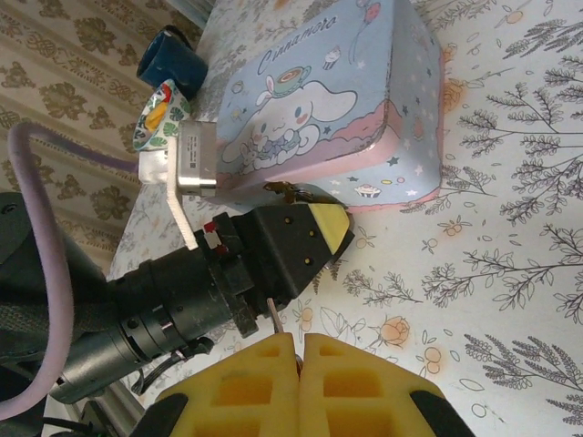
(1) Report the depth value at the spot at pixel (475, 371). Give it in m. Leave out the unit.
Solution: 0.175
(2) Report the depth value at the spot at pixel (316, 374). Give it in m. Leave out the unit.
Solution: 0.070
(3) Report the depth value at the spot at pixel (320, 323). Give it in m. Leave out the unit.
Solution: 0.253
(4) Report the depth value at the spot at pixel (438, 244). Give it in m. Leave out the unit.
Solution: 0.212
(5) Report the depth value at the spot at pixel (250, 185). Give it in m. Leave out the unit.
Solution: 0.242
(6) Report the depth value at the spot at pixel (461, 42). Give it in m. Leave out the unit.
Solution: 0.252
